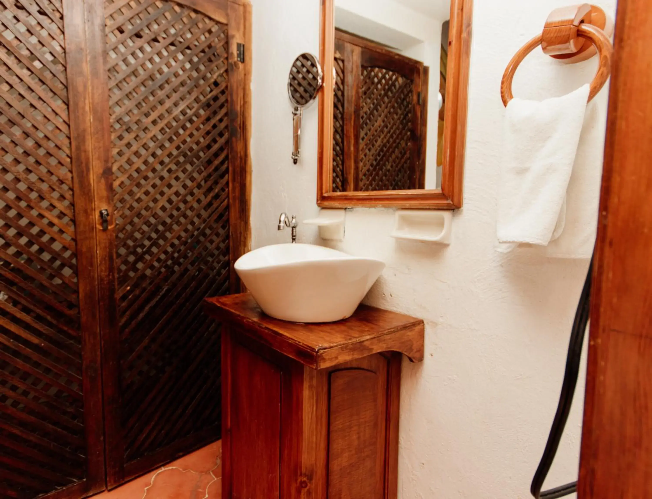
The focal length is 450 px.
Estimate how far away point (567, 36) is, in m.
0.763
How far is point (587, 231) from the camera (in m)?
0.799
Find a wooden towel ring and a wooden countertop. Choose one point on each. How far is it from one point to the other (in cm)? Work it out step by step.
Wooden towel ring: at (564, 43), depth ≈ 77.2 cm
Wooden countertop: at (323, 336), depth ≈ 96.1 cm
Difference in the image plane ≈ 68.5 cm
Depth difference = 96.1 − 77.2 = 18.9 cm
Total distance = √(difference in the image plane² + depth difference²) = √(68.5² + 18.9²) = 71.1 cm
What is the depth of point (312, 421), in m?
0.979
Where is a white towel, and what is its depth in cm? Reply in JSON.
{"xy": [538, 168], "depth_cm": 80.0}
